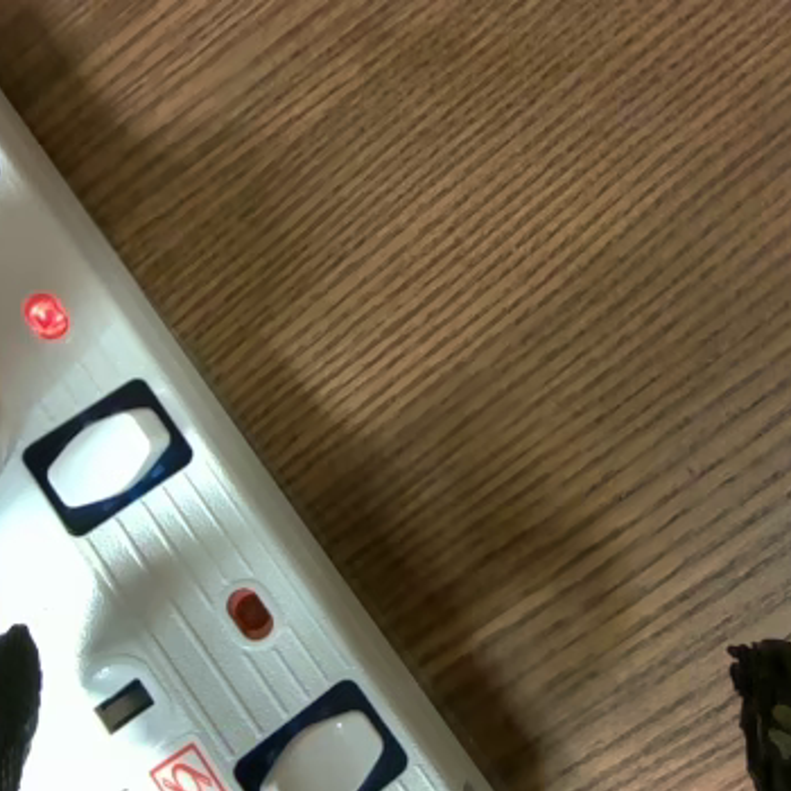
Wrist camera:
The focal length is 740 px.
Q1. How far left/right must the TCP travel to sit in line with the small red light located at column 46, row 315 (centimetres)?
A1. 5 cm left to line up with the small red light located at column 46, row 315.

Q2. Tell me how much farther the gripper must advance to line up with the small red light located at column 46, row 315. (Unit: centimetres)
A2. 3 cm forward.

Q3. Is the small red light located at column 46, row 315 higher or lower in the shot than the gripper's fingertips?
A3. In the shot, the small red light located at column 46, row 315 appears higher than the gripper's fingertips.

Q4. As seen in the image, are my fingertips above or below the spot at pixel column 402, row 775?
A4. The fingertips appear above the spot at pixel column 402, row 775 in the image.

